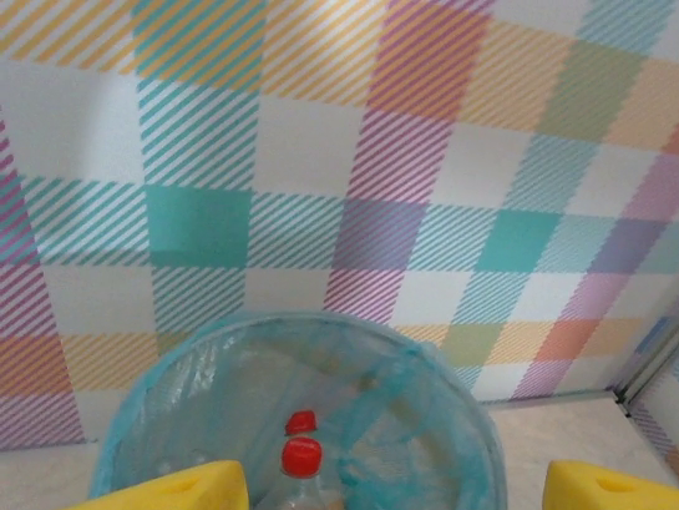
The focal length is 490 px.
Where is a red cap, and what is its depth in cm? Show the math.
Position in the image: (303, 454)
Edge pixels: (282, 457), (322, 457)
Size in the image = 322 - 282 = 40 px
Actual size: about 3.0 cm
Depth = focal length * actual size / size in the image = 490 * 3.0 / 40 = 36.8 cm
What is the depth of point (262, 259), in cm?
49.1
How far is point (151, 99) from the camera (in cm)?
36.4
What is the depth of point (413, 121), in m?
0.44
